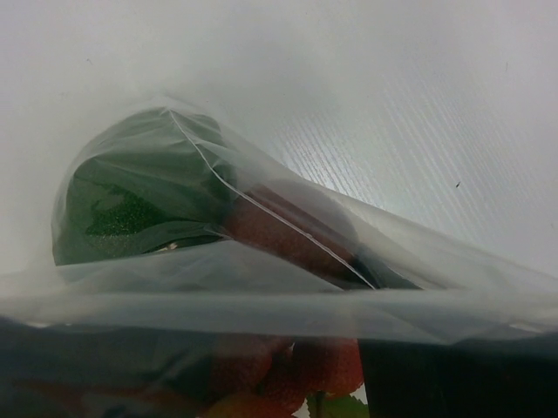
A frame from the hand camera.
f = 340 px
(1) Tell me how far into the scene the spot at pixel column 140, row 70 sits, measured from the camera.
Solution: 17 centimetres.
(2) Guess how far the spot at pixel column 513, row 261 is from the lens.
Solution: 21 centimetres.
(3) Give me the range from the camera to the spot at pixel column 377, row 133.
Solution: 19 centimetres.
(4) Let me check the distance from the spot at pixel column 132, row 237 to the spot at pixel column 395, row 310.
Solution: 15 centimetres.
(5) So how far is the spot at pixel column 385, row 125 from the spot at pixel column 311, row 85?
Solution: 5 centimetres.
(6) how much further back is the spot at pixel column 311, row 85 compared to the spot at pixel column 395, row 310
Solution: 10 centimetres.
